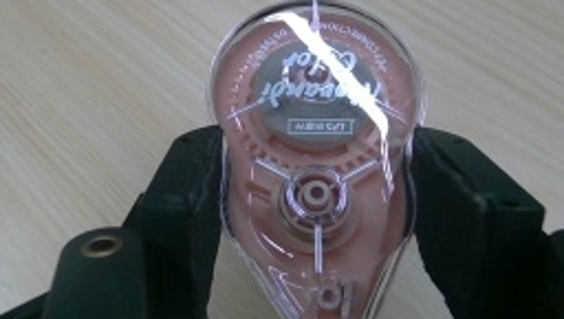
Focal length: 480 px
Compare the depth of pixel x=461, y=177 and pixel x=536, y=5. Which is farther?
It's pixel x=536, y=5.

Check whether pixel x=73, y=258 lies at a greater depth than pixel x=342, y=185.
No

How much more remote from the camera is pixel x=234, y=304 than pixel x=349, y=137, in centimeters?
Something like 6.0 cm.

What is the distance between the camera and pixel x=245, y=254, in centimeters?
8.8 cm, roughly.

